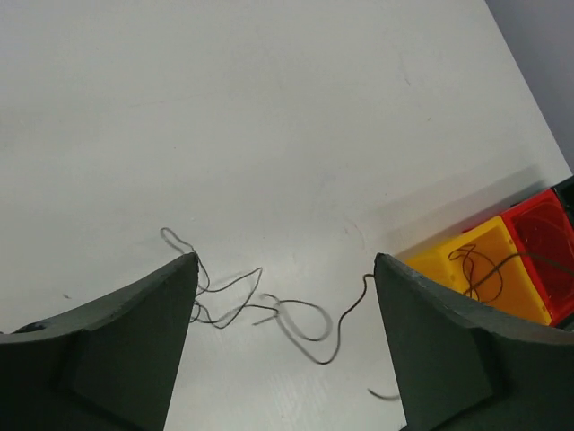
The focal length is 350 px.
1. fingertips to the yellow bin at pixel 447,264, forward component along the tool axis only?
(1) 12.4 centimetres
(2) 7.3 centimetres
(1) 12.4 centimetres
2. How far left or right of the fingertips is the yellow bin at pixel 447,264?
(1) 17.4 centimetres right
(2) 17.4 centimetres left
(1) 17.4 centimetres right
